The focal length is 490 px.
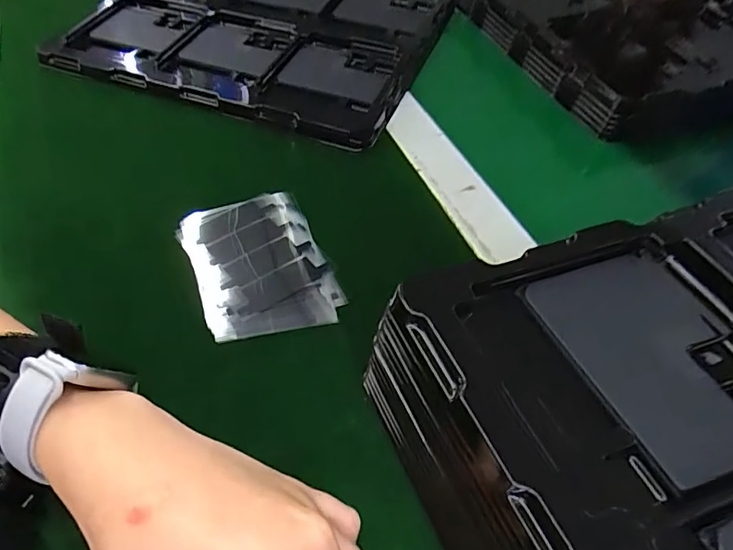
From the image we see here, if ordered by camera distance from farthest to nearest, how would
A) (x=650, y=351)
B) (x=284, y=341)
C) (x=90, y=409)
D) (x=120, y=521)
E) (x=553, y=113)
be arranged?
(x=553, y=113), (x=284, y=341), (x=650, y=351), (x=90, y=409), (x=120, y=521)

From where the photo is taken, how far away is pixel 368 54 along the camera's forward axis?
0.492 metres

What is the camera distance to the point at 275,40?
498mm

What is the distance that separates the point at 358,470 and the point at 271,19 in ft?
1.518

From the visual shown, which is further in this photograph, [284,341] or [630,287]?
[284,341]

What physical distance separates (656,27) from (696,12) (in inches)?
1.34

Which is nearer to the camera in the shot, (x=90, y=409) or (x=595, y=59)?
(x=90, y=409)

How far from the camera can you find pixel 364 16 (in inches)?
21.42

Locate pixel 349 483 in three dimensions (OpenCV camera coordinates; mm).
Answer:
(-10, 105, 243)

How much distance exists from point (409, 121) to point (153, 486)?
37.0 centimetres

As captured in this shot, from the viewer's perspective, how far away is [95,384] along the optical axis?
7.25 inches

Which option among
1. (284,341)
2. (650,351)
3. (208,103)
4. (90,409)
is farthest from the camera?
(208,103)

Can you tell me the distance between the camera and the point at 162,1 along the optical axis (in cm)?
50.6

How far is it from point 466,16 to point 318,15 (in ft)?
0.560

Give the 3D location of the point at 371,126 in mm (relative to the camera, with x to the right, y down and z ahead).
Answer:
(-1, -117, 410)

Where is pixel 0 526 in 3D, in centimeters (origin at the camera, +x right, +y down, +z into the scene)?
(-16.4, 11.3, 19.0)

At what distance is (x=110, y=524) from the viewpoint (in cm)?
15.0

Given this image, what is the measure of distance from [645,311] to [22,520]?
29.0 centimetres

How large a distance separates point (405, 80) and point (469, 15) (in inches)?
7.17

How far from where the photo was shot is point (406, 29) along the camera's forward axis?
0.536 metres

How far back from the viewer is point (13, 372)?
0.175m

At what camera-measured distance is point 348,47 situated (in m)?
0.496

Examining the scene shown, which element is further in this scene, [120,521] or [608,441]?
[608,441]
